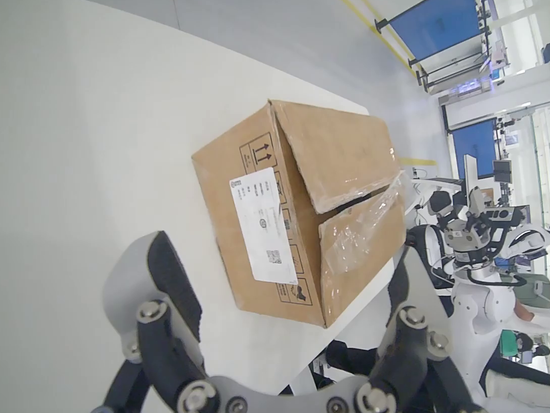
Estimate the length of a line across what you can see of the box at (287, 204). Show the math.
Real size ~ 25.5 cm
Edges: (266, 314), (307, 105)
Size in the image = sqrt((307 - 266)**2 + (314 - 105)**2) = 213 px
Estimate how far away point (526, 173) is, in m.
4.16
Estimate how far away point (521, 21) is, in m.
3.32
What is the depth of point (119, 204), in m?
0.27
